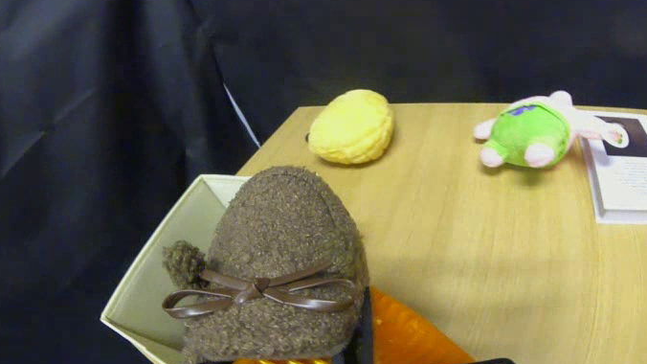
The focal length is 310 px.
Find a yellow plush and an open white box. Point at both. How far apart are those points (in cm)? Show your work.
Yellow plush: at (351, 127), depth ≈ 54.1 cm
Open white box: at (153, 280), depth ≈ 28.6 cm
Difference across the image ≈ 32.0 cm
Depth difference = 54.1 - 28.6 = 25.5 cm
Total distance = √(difference across the image² + depth difference²) = √(32.0² + 25.5²) = 40.9 cm
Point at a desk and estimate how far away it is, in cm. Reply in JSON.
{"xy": [546, 280], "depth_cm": 30.8}
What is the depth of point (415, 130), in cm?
63.6
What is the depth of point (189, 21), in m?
0.86
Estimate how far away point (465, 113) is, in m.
0.64
